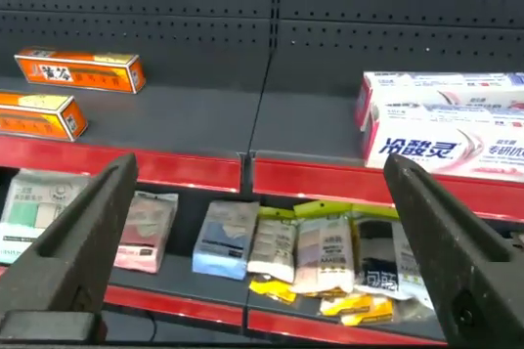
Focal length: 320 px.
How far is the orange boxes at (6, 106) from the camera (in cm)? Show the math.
Real span ≈ 4.9 cm
Opposite edges: (3, 130), (8, 92)
Span in the image = √((8 − 3)² + (130 − 92)²) = 38 px
Depth = focal length × real span / span in the image = 320 × 4.9 / 38 = 41.3 cm
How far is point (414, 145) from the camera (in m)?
0.315
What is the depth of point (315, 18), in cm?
52.5
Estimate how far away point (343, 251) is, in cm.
66.2
